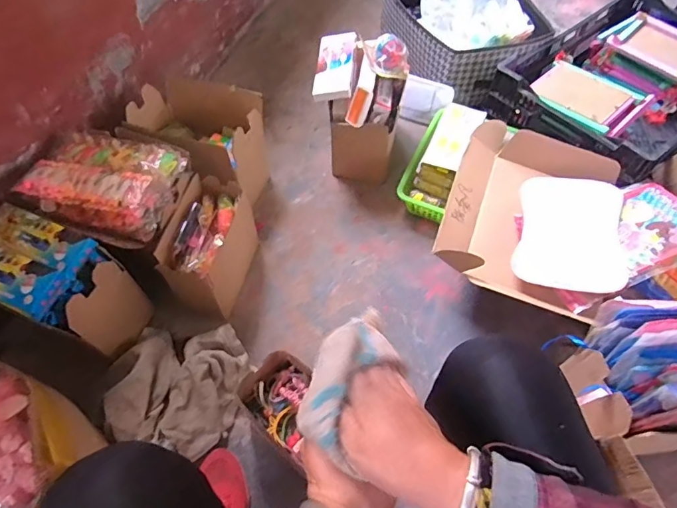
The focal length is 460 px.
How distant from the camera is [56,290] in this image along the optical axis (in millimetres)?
678

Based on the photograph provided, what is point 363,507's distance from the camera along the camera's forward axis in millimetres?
336

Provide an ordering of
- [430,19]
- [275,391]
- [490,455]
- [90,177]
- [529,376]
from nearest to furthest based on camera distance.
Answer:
[490,455], [529,376], [275,391], [90,177], [430,19]

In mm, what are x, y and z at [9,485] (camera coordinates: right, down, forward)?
(-390, 274, 549)

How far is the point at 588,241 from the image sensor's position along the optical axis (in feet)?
2.83

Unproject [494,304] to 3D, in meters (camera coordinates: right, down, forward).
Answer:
(0.317, 0.102, 0.925)

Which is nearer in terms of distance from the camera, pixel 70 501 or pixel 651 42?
pixel 70 501

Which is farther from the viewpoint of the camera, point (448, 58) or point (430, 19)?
point (430, 19)

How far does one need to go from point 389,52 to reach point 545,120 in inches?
16.28

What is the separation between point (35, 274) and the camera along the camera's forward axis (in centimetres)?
67.2

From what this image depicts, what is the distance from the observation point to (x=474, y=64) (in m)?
1.14

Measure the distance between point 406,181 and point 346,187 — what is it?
0.518 ft

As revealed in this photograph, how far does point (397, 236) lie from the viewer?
1.02m

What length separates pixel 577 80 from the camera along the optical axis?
1.06 m

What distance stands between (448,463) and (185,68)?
119.9cm

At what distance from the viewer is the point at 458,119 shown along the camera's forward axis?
1.06 m

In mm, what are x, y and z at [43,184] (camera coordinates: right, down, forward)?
(-494, -116, 774)

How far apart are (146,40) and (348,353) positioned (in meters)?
0.96

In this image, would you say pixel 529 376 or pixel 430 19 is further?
pixel 430 19

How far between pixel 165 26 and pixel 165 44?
42 millimetres

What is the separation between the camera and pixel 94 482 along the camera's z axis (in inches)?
14.13

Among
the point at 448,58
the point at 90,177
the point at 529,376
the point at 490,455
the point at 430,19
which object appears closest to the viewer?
the point at 490,455

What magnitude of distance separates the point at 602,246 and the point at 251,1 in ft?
3.97
